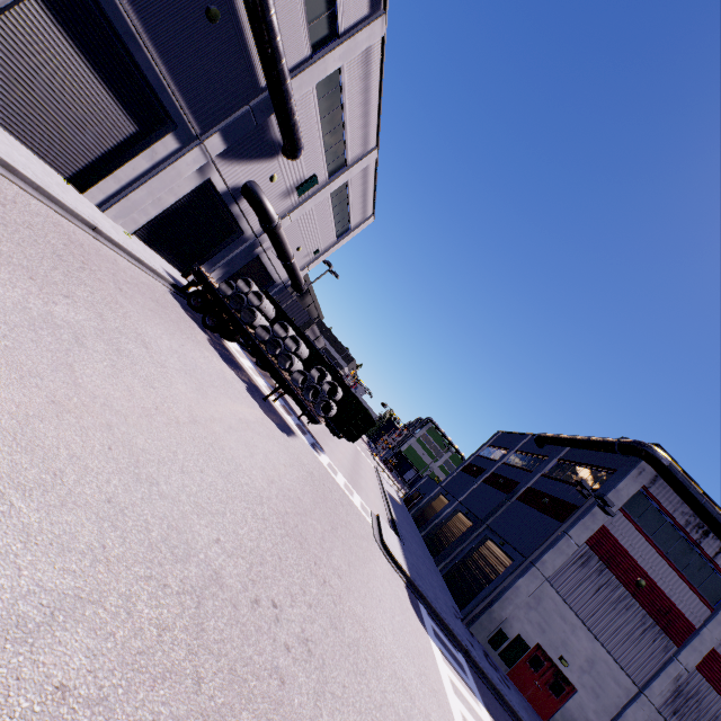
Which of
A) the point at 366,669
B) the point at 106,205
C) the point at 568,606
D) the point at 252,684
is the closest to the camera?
the point at 252,684

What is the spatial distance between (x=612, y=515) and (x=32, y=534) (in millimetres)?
23928

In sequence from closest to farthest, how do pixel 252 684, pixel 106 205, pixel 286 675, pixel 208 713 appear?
pixel 208 713 → pixel 252 684 → pixel 286 675 → pixel 106 205

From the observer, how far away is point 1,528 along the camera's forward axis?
310cm

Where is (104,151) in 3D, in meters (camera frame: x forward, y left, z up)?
(13.10, 9.31, 7.59)

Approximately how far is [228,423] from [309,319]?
4286 cm

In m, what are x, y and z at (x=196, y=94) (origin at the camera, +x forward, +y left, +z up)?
(13.40, 6.09, 9.90)

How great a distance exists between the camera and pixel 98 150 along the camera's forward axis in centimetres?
1295

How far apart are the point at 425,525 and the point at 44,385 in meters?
36.6

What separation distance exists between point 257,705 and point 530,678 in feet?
73.2

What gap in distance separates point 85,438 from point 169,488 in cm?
144

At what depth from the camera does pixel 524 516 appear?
81.7 feet

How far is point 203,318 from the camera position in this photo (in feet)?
56.3

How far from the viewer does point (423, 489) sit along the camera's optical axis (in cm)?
4797

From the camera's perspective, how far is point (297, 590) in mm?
6805

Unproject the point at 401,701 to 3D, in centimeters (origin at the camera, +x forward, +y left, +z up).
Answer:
(724, -83, -684)

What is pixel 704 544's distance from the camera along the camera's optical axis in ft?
65.9

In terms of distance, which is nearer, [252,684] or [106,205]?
[252,684]

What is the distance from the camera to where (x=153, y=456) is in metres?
5.86

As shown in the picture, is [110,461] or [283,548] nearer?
[110,461]

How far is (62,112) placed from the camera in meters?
11.4

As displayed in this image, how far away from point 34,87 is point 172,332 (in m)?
7.86

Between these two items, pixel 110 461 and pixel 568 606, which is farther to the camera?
pixel 568 606
